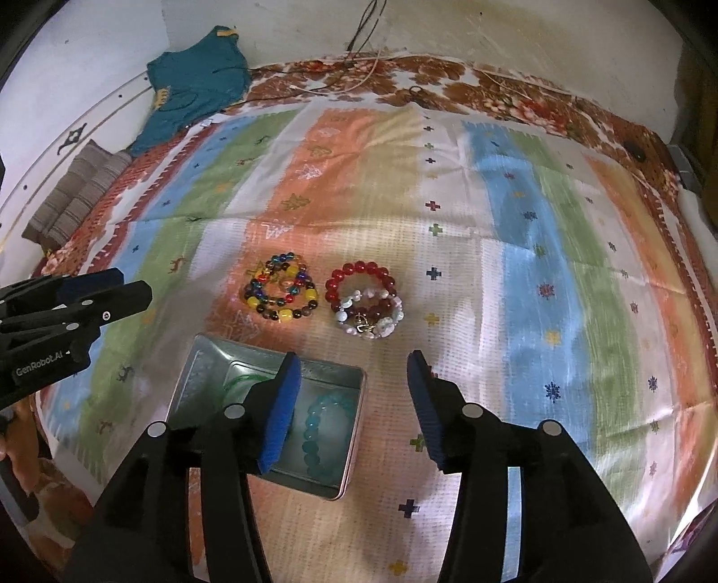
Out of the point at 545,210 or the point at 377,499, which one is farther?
the point at 545,210

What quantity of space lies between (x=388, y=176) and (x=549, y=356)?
0.319 metres

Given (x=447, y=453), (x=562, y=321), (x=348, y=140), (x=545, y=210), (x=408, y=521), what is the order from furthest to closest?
(x=348, y=140) → (x=545, y=210) → (x=562, y=321) → (x=408, y=521) → (x=447, y=453)

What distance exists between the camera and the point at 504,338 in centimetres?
24.7

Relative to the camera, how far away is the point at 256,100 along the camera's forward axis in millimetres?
629

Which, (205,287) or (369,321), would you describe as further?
(205,287)

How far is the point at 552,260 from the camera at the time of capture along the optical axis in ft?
0.938

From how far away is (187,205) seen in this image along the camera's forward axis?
0.382m

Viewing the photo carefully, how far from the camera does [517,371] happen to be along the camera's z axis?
0.749 feet

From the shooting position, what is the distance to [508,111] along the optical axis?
53.6 cm

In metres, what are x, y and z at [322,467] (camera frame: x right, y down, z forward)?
(-0.029, 0.143, 0.193)

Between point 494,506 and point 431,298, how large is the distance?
242 millimetres

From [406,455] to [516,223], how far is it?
311 millimetres

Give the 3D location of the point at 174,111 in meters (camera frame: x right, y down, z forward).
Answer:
(-0.575, -0.569, 0.573)

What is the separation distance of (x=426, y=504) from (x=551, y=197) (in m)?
0.464

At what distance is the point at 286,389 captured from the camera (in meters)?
0.094

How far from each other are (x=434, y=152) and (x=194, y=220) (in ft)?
1.317

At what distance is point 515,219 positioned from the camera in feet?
1.056

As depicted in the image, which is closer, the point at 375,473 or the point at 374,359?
the point at 375,473

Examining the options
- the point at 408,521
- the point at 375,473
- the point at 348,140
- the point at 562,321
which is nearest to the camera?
the point at 408,521

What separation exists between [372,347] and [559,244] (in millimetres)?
291

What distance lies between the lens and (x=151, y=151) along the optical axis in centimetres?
55.0

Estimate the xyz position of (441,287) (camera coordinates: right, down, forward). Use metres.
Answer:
(0.087, -0.007, 0.281)
